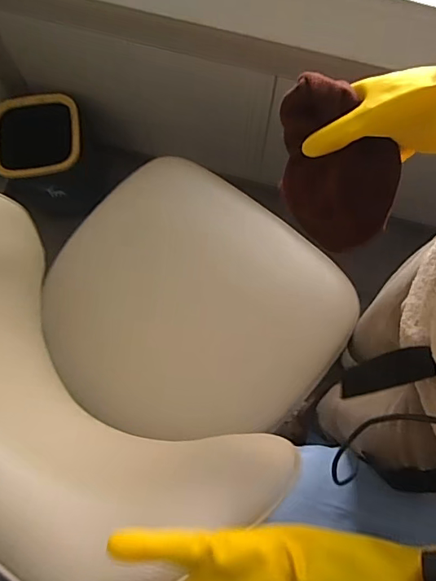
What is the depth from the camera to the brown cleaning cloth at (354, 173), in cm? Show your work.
Opposite edges: (340, 80), (340, 252)
Physical span across the line of sight ~ 16.0 cm
Span in pixels = 252 - 80 = 172 px
Focal length ~ 460 px
Distance from the camera = focal length * physical span / span in pixels = 460 * 16.0 / 172 = 42.8 cm
